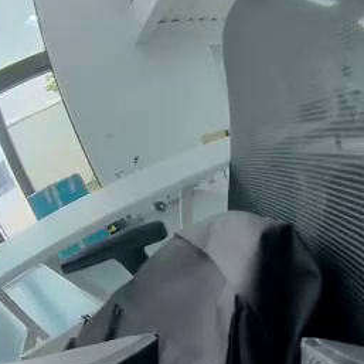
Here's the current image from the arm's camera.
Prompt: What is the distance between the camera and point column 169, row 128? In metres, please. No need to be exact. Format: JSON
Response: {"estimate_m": 3.4}

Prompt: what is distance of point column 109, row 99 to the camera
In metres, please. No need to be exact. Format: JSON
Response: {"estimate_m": 3.1}

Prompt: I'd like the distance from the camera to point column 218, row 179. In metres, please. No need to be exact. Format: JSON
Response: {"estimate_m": 2.9}

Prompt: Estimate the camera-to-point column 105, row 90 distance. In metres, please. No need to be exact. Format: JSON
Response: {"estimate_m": 3.0}

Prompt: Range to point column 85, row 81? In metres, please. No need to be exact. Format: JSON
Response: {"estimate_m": 2.9}

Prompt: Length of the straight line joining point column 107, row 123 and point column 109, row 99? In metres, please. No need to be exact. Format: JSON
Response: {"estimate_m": 0.3}

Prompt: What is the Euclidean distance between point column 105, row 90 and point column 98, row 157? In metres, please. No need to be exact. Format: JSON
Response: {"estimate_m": 1.0}

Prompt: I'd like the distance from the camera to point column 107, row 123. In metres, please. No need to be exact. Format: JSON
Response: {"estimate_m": 3.1}

